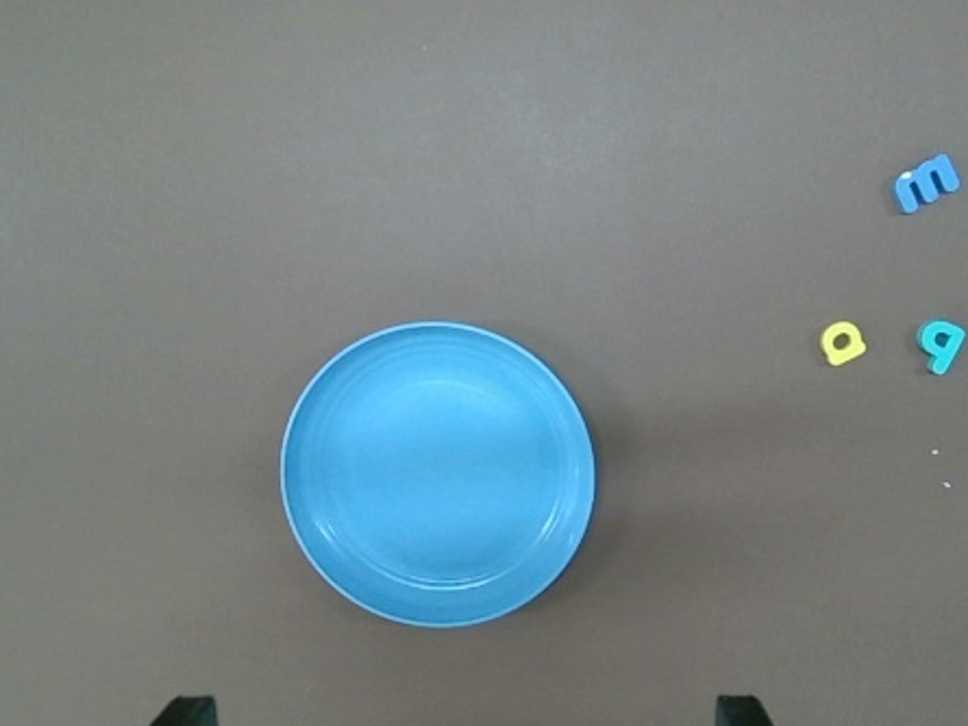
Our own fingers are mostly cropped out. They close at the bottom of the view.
[request] I need the distance between the fingertips and the blue plate at (x=436, y=468).
A: 22.1 cm B: 38.5 cm
[reply] B
